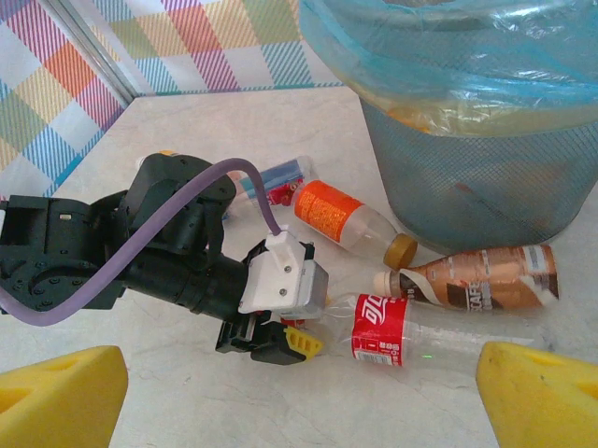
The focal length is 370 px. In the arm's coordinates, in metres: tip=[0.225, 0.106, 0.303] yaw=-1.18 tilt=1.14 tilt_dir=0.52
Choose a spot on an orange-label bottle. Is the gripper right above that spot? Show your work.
Orange-label bottle: pixel (341, 217)
Going straight down, the gripper lands: below the picture
Gap right in the picture ≈ -0.015 m
Gap up in the picture ≈ 0.237 m
Picture right, in the arm's axes = (cos(yaw), sin(yaw)) = (cos(-1.18), sin(-1.18)) = (0.381, -0.925)
Picture up, in the arm's axes = (-sin(yaw), cos(yaw)) = (0.925, 0.381)
Move = gap right × picture right + gap up × picture up = -0.015 × (0.381, -0.925) + 0.237 × (0.925, 0.381) = (0.214, 0.104) m
New position = tip + move = (0.225, 0.106) + (0.214, 0.104) = (0.439, 0.210) m
Distance to move = √(0.214² + 0.104²) = 0.238 m
Lined up (within 0.02 m)? 0.238 ≥ 0.02, so no
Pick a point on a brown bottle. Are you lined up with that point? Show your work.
Brown bottle: pixel (486, 280)
Going straight down, the gripper lands: below the picture
Gap right in the picture ≈ 0.109 m
Gap up in the picture ≈ 0.134 m
Picture right, in the arm's axes = (cos(yaw), sin(yaw)) = (cos(-1.18), sin(-1.18)) = (0.381, -0.925)
Picture up, in the arm's axes = (-sin(yaw), cos(yaw)) = (0.925, 0.381)
Move = gap right × picture right + gap up × picture up = 0.109 × (0.381, -0.925) + 0.134 × (0.925, 0.381) = (0.165, -0.050) m
New position = tip + move = (0.225, 0.106) + (0.165, -0.050) = (0.390, 0.056) m
Distance to move = √(0.165² + (-0.050)²) = 0.172 m
Lined up (within 0.02 m)? 0.172 ≥ 0.02, so no
